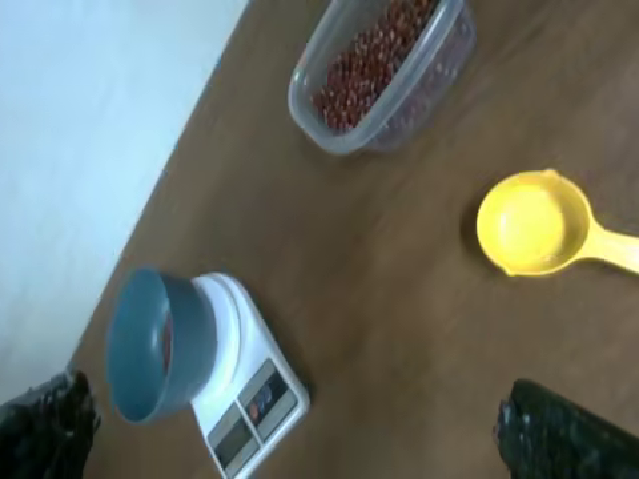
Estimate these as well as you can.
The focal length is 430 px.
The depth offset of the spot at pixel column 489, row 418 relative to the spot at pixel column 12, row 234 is -35.4 centimeters.
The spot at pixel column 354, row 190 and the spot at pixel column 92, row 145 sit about 44.0 centimeters from each other.
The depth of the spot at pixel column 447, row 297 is 33.6 centimeters.
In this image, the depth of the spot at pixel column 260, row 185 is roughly 52.4 centimeters.
